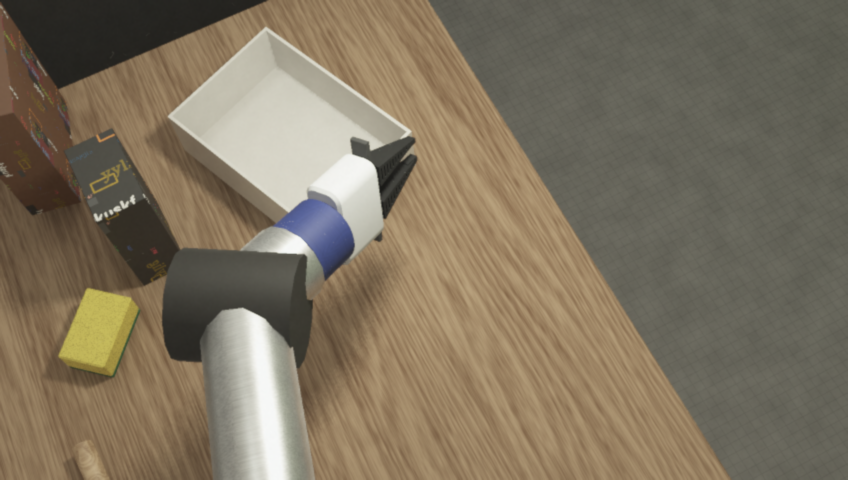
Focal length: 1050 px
sensor-to-sponge located at [99, 333] distance	4.0 feet
the box located at [123, 205] z-depth	3.7 feet
pixel [295, 64] vs pixel [9, 122] nearer camera	pixel [9, 122]
pixel [427, 294] depth (from camera)	4.1 feet
the bin located at [277, 123] camera range	4.5 feet
Euclidean the bin located at [277, 123]–the sponge located at [99, 333]	1.2 feet
